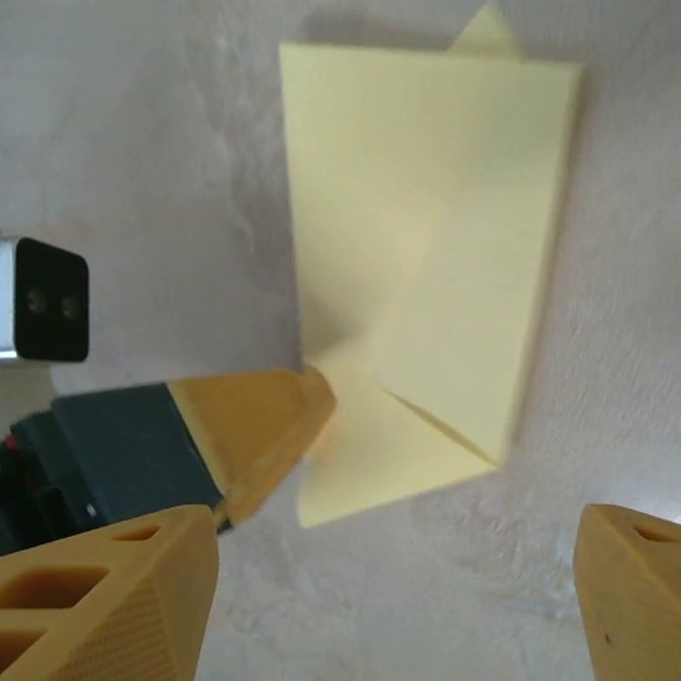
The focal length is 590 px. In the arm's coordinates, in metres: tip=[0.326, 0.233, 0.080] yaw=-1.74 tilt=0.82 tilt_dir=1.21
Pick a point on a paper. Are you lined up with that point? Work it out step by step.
Paper: pixel (428, 221)
Going straight down, the gripper lands at: (607, 401)
Gap right in the picture ≈ -0.058 m
Gap up in the picture ≈ 0.036 m
Picture right, in the arm's axes = (cos(yaw), sin(yaw)) = (cos(-1.74), sin(-1.74)) = (-0.168, -0.986)
Picture up, in the arm's axes = (-sin(yaw), cos(yaw)) = (0.986, -0.168)
Move = gap right × picture right + gap up × picture up = -0.058 × (-0.168, -0.986) + 0.036 × (0.986, -0.168) = (0.045, 0.051) m
New position = tip + move = (0.326, 0.233) + (0.045, 0.051) = (0.371, 0.284) m
Length of the move = √(0.045² + 0.051²) = 0.068 m
Lined up (within 0.02 m)? 0.068 ≥ 0.02, so no
